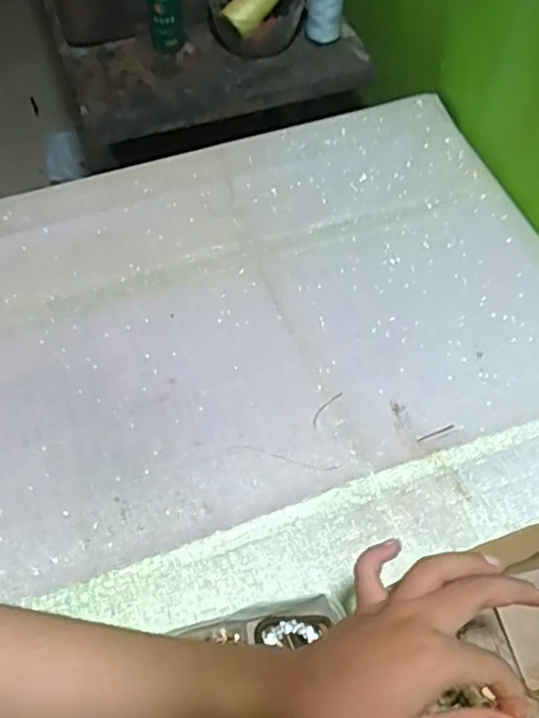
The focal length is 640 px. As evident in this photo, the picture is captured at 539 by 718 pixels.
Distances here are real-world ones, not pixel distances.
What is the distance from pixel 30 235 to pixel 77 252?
5.2cm

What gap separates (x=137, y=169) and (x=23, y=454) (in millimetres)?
338

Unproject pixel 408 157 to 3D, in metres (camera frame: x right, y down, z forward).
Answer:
(0.151, -0.220, 0.707)

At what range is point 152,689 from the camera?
0.979 ft

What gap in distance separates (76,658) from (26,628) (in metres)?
0.03

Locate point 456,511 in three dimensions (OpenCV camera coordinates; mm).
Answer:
(151, 124, 524)

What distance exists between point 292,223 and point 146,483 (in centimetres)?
31.1

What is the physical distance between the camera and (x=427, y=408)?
568 millimetres

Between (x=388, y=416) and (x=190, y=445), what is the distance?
0.572 ft

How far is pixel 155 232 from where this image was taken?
26.13 inches

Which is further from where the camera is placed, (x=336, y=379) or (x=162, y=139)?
(x=162, y=139)

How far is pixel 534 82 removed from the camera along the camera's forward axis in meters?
0.60

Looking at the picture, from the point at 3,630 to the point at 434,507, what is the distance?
0.34 m

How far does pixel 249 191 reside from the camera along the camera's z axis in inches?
26.95

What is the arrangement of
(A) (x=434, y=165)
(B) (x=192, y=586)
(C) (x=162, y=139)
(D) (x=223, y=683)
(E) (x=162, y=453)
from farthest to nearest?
1. (C) (x=162, y=139)
2. (A) (x=434, y=165)
3. (E) (x=162, y=453)
4. (B) (x=192, y=586)
5. (D) (x=223, y=683)

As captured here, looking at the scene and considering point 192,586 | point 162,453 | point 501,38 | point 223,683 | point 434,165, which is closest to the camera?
point 223,683

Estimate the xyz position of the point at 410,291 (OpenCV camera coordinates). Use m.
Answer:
(0.137, -0.066, 0.630)

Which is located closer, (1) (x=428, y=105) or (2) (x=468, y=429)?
(2) (x=468, y=429)

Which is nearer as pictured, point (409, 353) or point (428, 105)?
point (409, 353)

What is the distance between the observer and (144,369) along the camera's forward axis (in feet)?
1.93

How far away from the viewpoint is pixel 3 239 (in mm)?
657

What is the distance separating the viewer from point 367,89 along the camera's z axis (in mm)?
818

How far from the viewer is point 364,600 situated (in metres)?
0.36
